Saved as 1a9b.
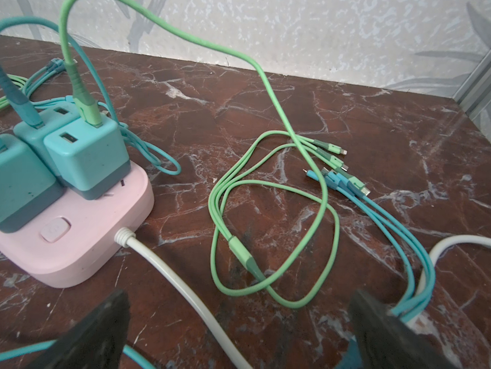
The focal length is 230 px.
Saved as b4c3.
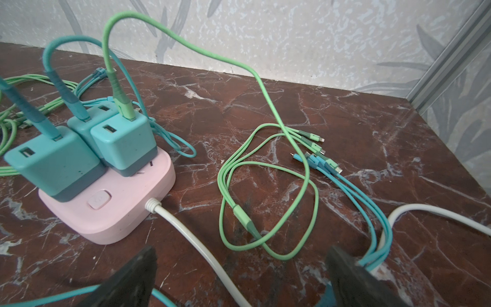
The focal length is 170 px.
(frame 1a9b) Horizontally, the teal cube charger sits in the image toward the left.
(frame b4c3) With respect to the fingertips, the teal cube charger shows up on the left side of the frame.
